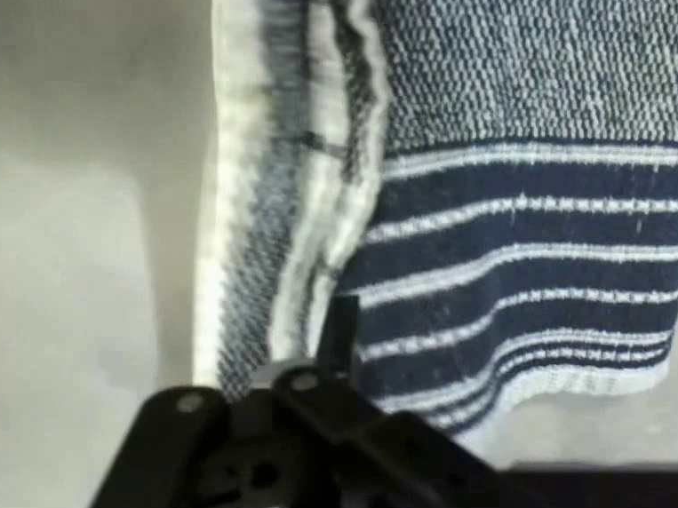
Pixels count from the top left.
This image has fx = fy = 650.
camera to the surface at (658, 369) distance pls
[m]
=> 0.272 m
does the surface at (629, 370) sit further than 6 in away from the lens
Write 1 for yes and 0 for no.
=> 1
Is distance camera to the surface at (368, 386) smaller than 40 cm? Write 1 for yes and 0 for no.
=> 1
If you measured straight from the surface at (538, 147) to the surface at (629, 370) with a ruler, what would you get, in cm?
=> 11.2 cm
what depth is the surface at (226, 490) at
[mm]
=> 115 mm
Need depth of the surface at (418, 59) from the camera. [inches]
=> 8.3 in
